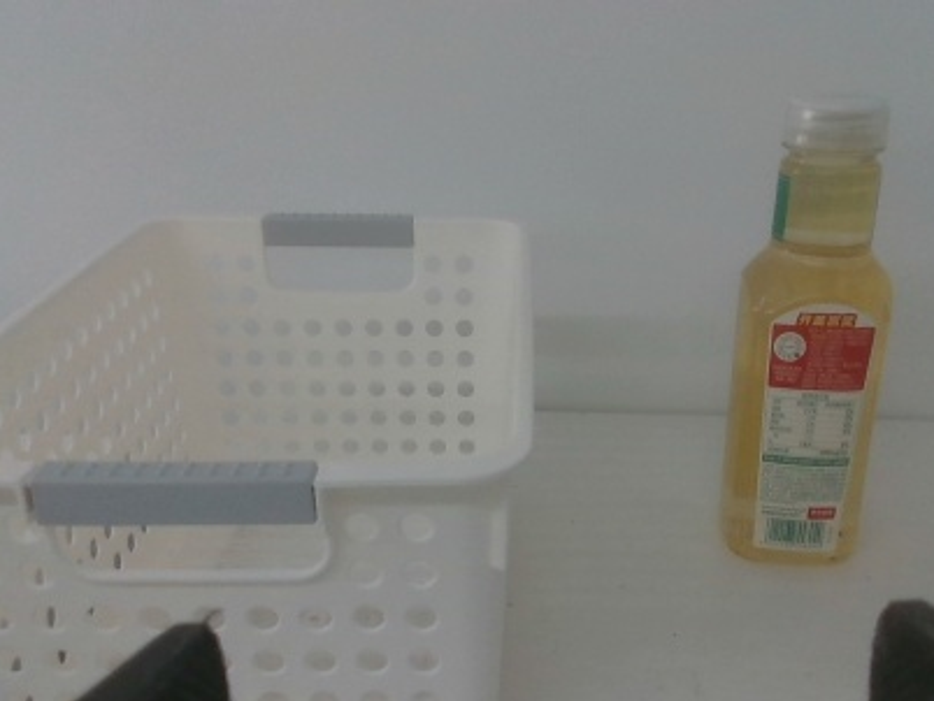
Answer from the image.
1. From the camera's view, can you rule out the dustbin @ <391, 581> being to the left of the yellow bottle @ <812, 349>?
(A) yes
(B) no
B
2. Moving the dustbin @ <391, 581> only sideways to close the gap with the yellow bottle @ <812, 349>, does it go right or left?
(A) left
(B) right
B
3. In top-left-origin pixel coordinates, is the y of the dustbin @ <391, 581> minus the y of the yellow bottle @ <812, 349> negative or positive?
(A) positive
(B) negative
A
